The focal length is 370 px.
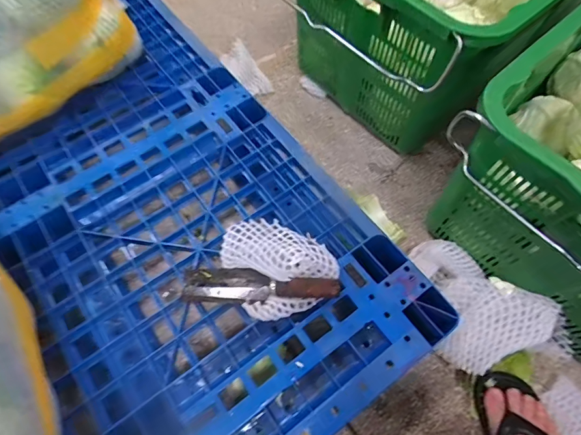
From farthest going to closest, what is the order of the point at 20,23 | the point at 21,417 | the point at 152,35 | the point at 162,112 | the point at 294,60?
the point at 294,60 > the point at 152,35 > the point at 162,112 > the point at 20,23 > the point at 21,417

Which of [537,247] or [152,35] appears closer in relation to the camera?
[537,247]

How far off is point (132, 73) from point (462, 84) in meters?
0.69

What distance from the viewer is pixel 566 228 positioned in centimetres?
51.2

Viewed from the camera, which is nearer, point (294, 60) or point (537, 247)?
point (537, 247)

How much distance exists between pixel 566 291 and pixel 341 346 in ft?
1.16

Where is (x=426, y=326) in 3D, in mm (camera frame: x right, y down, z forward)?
(205, 167, 583)

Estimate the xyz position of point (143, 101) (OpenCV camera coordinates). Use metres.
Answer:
(-0.317, -0.250, 0.785)

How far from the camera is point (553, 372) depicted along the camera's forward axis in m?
0.69

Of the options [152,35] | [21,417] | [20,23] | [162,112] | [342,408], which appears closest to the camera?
[21,417]

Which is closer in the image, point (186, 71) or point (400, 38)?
point (400, 38)

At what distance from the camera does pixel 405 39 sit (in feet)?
2.15

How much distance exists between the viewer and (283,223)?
66.9 centimetres

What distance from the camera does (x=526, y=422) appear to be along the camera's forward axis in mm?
603

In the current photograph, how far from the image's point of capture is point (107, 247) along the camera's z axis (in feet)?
2.08

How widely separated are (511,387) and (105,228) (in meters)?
0.74

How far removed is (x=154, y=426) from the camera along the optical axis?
20.50 inches

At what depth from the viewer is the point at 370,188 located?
856mm

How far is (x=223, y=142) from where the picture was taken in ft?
2.40

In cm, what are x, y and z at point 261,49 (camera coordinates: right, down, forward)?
(-8.5, -47.6, 105.3)

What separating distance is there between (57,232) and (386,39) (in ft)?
2.25

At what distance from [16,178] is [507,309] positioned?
896mm

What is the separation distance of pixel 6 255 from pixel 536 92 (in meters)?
1.01
